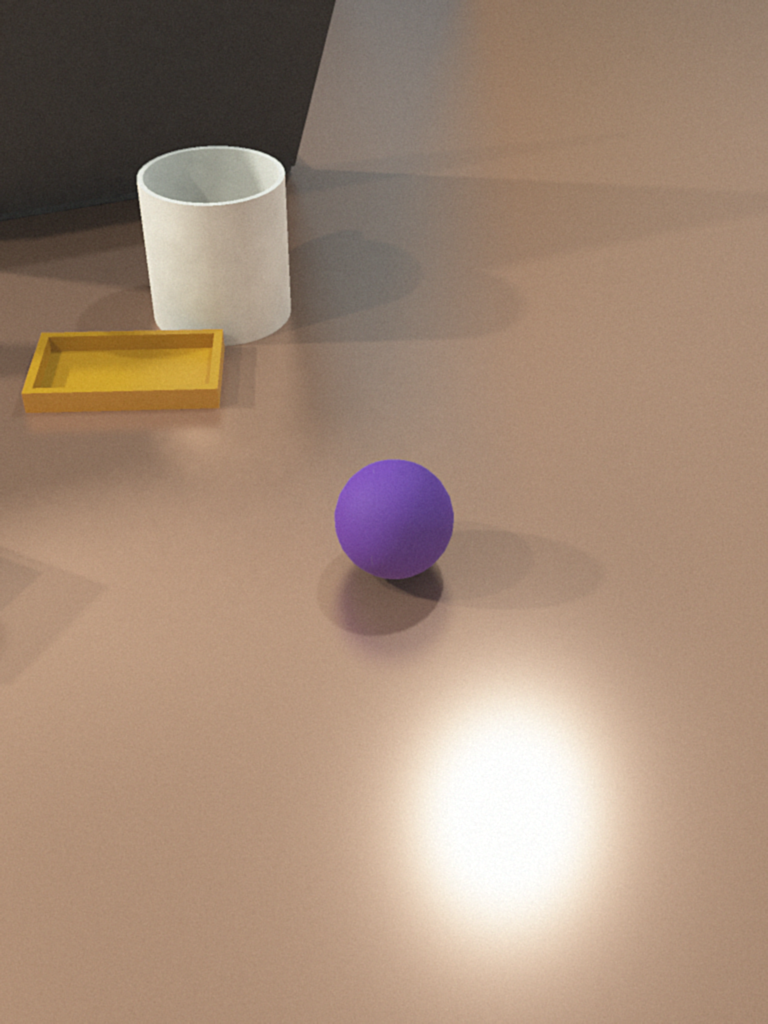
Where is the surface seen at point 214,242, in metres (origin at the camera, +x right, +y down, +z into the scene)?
(-0.100, -0.158, 0.687)

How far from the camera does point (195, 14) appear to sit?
742mm

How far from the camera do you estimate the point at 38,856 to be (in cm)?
44.1

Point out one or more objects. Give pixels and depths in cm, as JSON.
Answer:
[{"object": "tray", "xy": [125, 371], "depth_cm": 70.2}, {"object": "ball", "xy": [394, 519], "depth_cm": 52.7}]

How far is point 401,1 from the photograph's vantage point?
4.322 ft

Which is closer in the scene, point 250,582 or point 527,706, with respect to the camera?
point 527,706

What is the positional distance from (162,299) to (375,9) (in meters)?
0.718

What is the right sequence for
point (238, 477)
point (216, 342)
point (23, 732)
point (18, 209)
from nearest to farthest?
point (23, 732), point (238, 477), point (216, 342), point (18, 209)

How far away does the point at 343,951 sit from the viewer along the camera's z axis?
1.352 ft

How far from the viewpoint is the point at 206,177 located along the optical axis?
75.0 cm

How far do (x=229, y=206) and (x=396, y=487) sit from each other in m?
0.240

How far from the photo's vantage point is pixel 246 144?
88.7 cm

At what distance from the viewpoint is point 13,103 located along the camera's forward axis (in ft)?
2.492

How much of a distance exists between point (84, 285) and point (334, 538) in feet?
1.042

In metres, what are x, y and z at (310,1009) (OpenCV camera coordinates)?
(-0.025, 0.168, 0.396)

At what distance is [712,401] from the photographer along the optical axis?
68.8 centimetres

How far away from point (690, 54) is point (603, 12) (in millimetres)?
157

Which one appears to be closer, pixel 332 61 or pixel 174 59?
pixel 174 59
